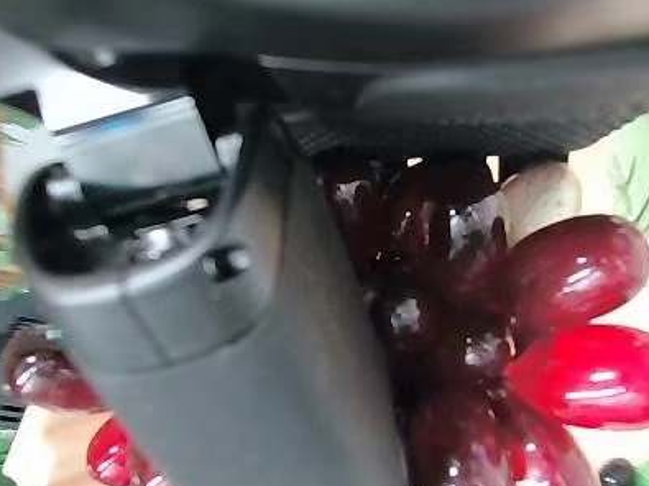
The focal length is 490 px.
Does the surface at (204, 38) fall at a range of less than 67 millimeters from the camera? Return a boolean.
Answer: True
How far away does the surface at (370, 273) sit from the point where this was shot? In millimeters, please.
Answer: Roughly 92 millimeters from the viewpoint.
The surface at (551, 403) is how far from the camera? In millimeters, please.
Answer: Somewhere near 88 millimeters.
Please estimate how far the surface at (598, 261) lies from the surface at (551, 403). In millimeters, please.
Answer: Somewhere around 28 millimeters.
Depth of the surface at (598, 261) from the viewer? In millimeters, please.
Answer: Estimated at 82 millimeters.
